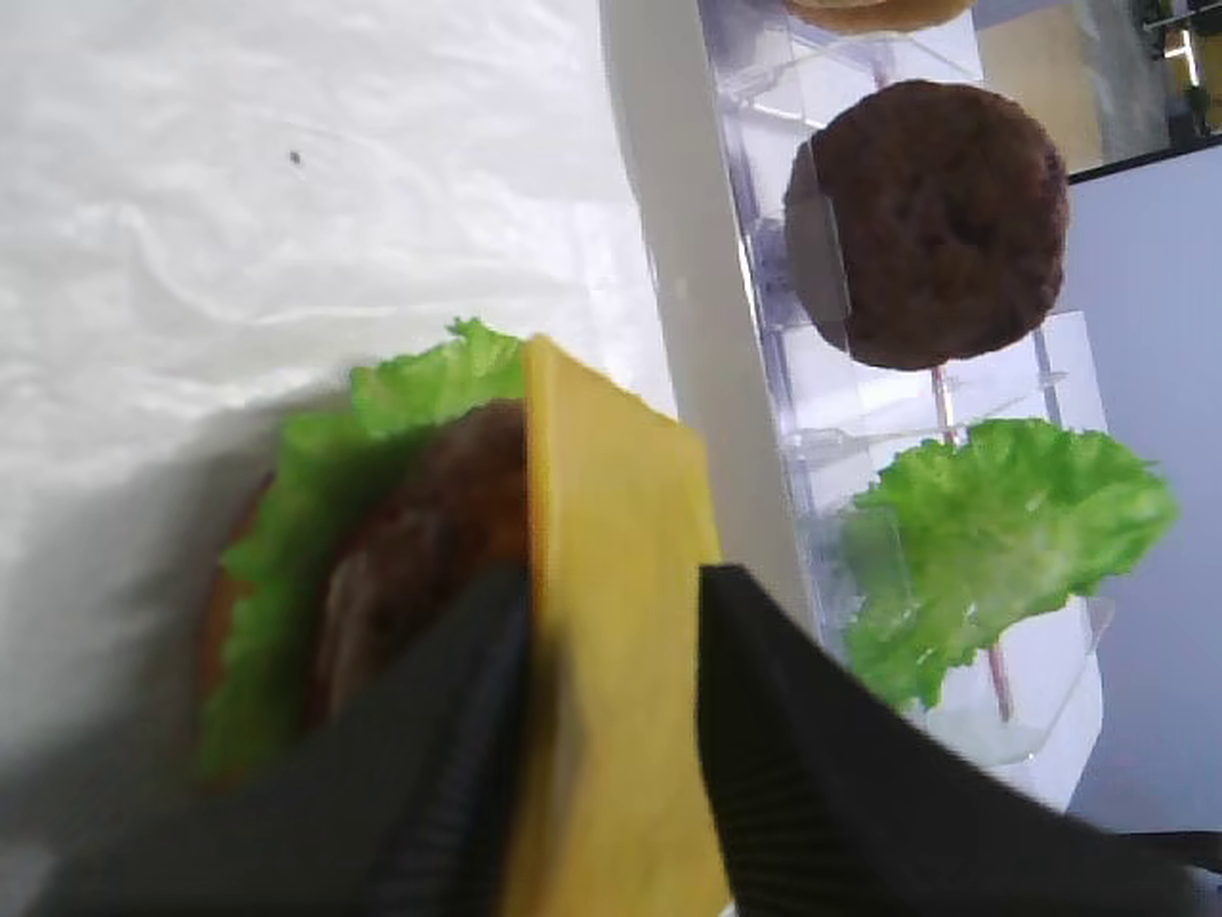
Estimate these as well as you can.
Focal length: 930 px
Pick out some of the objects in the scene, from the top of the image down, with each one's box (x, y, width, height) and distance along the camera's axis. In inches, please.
1. clear plastic tray: [701, 0, 410, 766], 12.2 in
2. brown burger patty: [785, 82, 282, 287], 11.3 in
3. green lettuce leaf: [197, 321, 328, 458], 5.6 in
4. brown burger patty: [311, 401, 218, 317], 5.3 in
5. green lettuce leaf: [842, 420, 336, 287], 12.2 in

